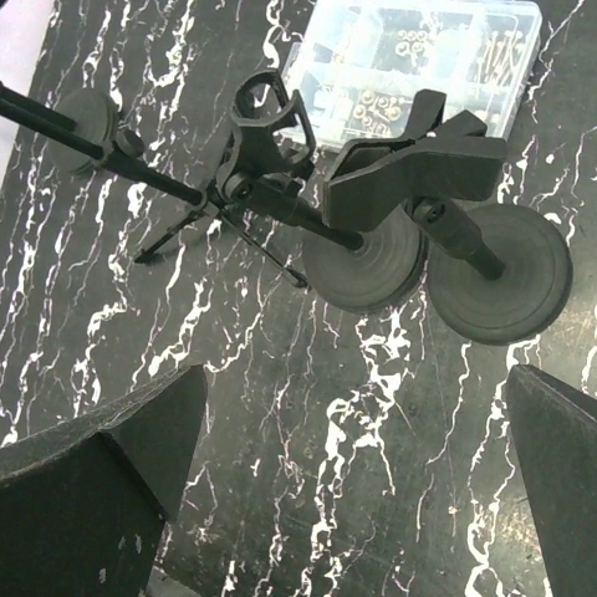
<question>Viewed in portrait after a clockwise quarter-turn, does the black clip stand at x=501, y=266 lie toward the top or bottom?
Options: bottom | top</question>
<answer>bottom</answer>
<question>In the picture, is moving to the black clip stand at x=501, y=266 from the centre a move away from or towards the right edge?
Options: away from | towards</question>
<answer>towards</answer>
